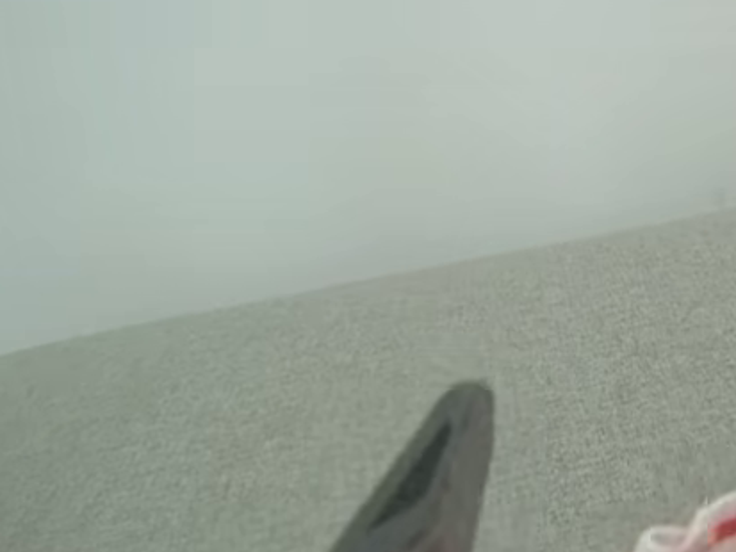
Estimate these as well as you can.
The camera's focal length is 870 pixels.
sensor-to-surface at <335, 50> distance:
0.476m
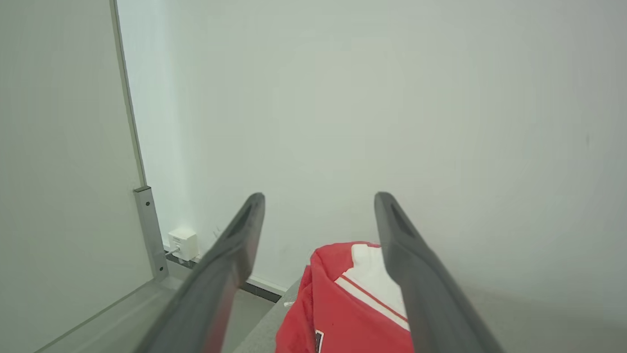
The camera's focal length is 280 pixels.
sensor-to-surface at <483, 185> distance:
0.521m
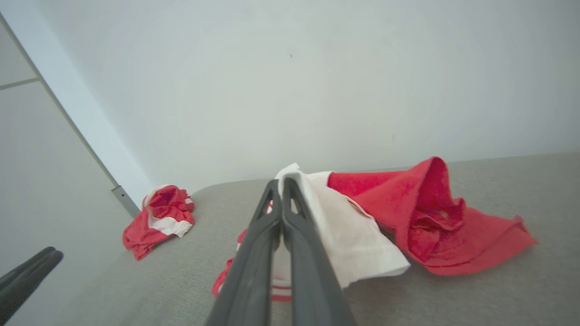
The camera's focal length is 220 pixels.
sensor-to-surface at <74, 284> distance:
0.873m
